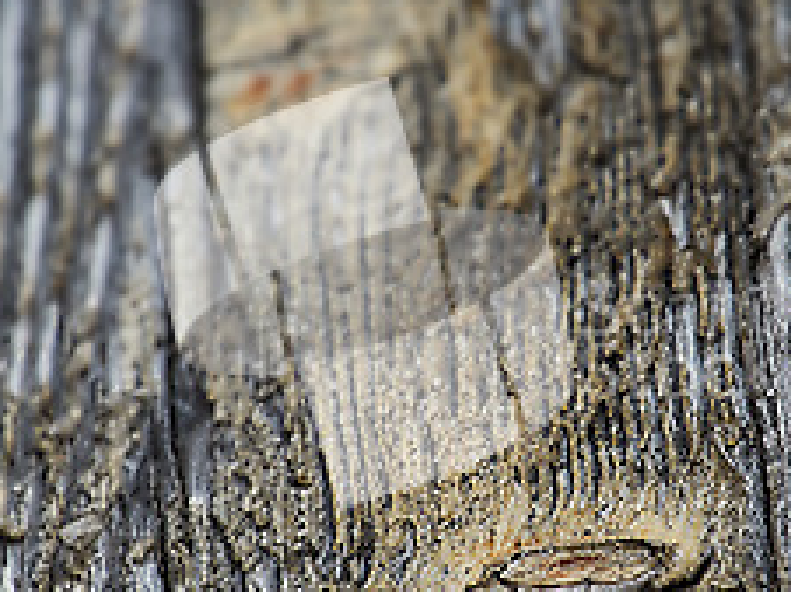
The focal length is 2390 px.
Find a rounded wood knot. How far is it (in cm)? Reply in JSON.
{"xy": [593, 572], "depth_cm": 18.0}
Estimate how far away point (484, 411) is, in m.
0.18
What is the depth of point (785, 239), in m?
0.18
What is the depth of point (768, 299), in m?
0.18
